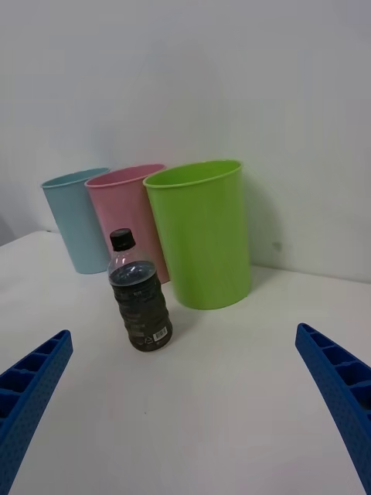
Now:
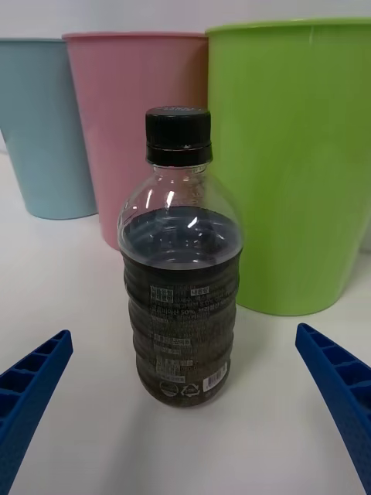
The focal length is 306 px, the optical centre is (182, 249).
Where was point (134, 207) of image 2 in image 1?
[111, 266]
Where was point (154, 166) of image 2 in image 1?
[115, 252]
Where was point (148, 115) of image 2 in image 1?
[111, 236]
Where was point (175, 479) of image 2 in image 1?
[141, 374]
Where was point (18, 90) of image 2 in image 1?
[65, 207]
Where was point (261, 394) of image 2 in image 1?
[186, 344]
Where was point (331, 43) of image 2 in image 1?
[182, 192]
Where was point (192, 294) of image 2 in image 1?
[134, 294]
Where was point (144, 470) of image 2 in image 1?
[128, 373]
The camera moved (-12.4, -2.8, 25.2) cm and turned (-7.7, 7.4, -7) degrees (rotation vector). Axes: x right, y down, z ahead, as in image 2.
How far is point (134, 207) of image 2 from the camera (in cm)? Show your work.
Match in image 1: (111, 266)
Lens distortion: small
Without the rotation = (111, 266) rotated by (7.7, -7.4, 7) degrees = (68, 213)
Shift in x = 68 - 134 = -66 px
Pixels from centre = 68 - 182 = -114 px
Depth = (focal length × move right - pixels from centre × move ahead) / shift = (306 × (-12.4) - (-114) × 25.2) / (-66) = (-3794.4 - (-2872.8)) / (-66) = -921.6 / (-66) = 14.0 cm
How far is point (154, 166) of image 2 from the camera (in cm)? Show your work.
Match in image 1: (115, 252)
Lens distortion: small
Without the rotation = (115, 252) rotated by (7.7, -7.4, 7) degrees = (74, 199)
Shift in x = 74 - 154 = -80 px
Pixels from centre = 74 - 182 = -108 px
Depth = (focal length × move right - pixels from centre × move ahead) / shift = (306 × (-12.4) - (-108) × 25.2) / (-80) = (-3794.4 - (-2721.6)) / (-80) = -1072.8 / (-80) = 13.4 cm
